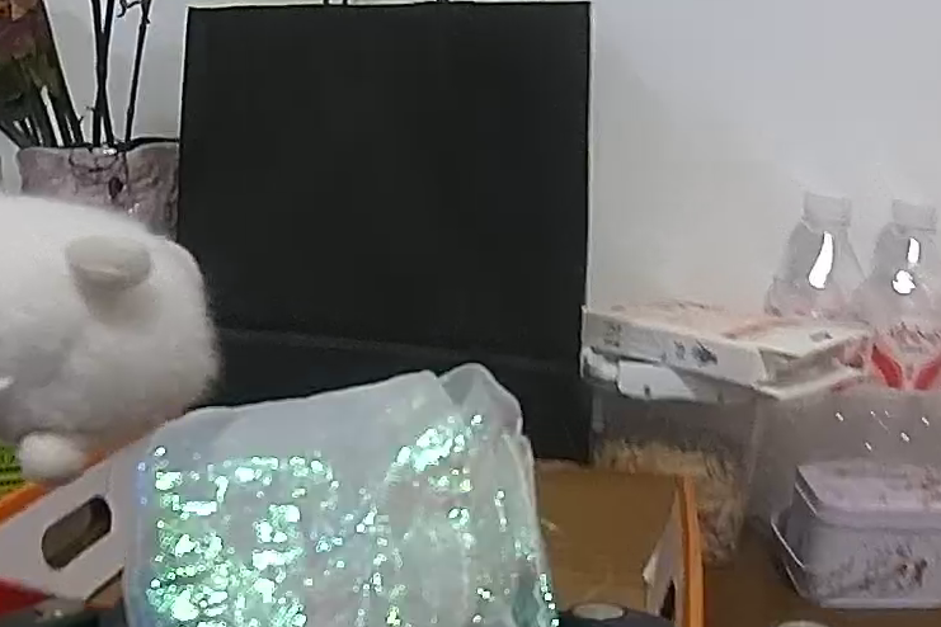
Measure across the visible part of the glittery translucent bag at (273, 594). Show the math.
Actual size ≈ 4.8 cm
Edge pixels: (127, 617), (544, 553)
Apparent size = √((544 − 127)² + (617 − 553)²) = 422 px
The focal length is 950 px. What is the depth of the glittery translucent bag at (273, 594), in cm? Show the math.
Depth = focal length × actual size ÷ apparent size = 950 × 4.8 ÷ 422 = 10.8 cm
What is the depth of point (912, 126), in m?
0.531
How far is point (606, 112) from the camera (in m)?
0.598
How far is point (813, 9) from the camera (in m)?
0.536
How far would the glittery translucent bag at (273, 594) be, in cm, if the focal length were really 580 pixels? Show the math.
Depth = focal length × actual size ÷ apparent size = 580 × 4.8 ÷ 422 = 6.6 cm
